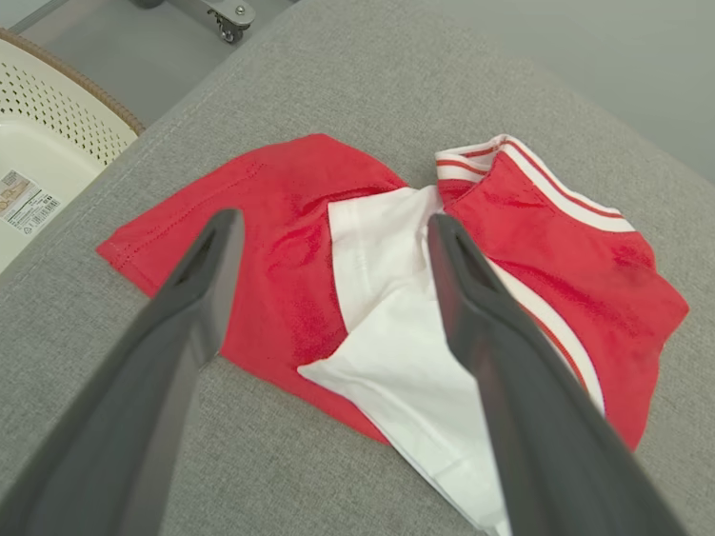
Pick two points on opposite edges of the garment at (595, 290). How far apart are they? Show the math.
Actual size: about 14.1 cm
Edges: (482, 145), (658, 369)
Size in pixels = sqrt((658 - 482)^2 + (369 - 145)^2) = 285 px
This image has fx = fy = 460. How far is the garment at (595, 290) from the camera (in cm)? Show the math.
Distance from the camera = focal length * actual size / size in pixels = 460 * 14.1 / 285 = 22.8 cm
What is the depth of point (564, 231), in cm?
23.6
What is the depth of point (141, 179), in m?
0.26
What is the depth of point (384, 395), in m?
0.20
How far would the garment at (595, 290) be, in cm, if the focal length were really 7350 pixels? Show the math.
Distance from the camera = focal length * actual size / size in pixels = 7350 * 14.1 / 285 = 363.6 cm
